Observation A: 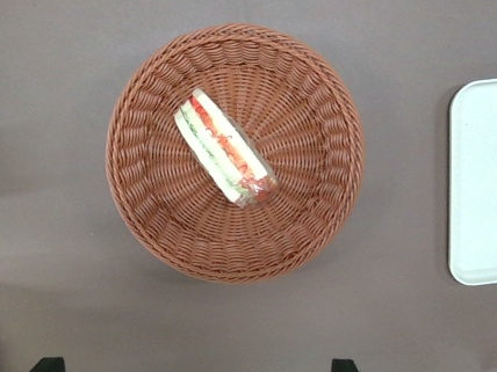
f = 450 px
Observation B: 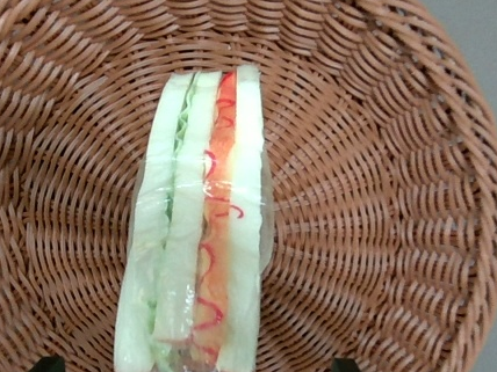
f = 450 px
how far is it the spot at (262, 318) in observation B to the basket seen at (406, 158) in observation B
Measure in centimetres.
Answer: 12.2
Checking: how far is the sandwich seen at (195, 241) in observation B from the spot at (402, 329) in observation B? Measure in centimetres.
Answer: 14.8
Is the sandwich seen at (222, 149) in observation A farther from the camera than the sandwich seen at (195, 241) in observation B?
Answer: Yes
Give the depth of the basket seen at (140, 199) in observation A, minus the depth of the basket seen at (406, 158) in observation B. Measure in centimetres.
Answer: 29.0
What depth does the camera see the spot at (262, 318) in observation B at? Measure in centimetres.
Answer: 26.1
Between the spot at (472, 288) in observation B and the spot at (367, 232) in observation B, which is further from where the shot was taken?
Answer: spot at (367, 232) in observation B
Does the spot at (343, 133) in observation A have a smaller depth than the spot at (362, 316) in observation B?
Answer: No
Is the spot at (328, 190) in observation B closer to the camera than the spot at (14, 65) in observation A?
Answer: Yes
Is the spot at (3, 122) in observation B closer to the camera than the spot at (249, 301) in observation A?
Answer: Yes
